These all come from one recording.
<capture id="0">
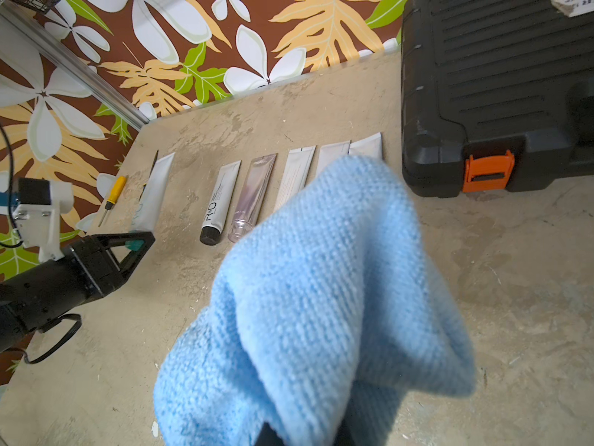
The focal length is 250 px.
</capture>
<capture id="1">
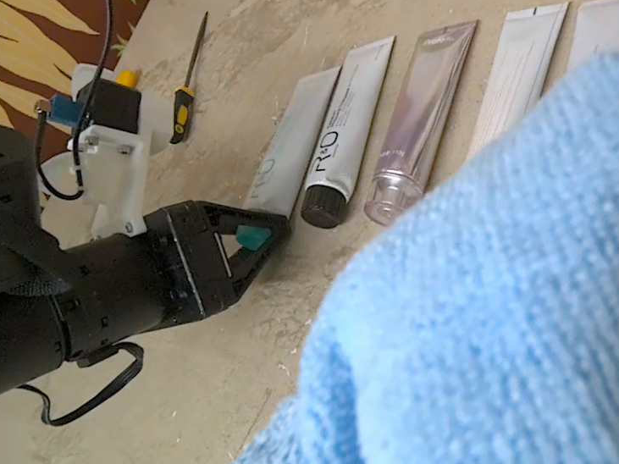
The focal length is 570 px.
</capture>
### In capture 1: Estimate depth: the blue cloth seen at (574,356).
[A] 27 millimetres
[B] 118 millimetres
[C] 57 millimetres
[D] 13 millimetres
[C] 57 millimetres

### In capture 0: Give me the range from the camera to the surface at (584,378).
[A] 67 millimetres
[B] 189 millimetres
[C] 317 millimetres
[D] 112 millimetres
[B] 189 millimetres

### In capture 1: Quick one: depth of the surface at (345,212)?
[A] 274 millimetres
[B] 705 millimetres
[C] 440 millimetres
[C] 440 millimetres

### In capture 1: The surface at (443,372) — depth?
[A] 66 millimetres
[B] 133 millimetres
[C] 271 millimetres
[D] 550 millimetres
[A] 66 millimetres

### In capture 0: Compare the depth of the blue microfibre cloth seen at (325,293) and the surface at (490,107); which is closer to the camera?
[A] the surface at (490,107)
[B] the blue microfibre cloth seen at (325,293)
[B] the blue microfibre cloth seen at (325,293)

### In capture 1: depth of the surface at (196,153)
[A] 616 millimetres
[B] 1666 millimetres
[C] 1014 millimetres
[A] 616 millimetres

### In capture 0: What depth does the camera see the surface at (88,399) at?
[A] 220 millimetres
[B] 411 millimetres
[B] 411 millimetres

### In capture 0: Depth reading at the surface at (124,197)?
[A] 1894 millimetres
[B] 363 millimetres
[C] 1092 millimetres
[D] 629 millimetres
[D] 629 millimetres

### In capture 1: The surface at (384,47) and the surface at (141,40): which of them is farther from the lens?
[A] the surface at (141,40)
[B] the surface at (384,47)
[A] the surface at (141,40)

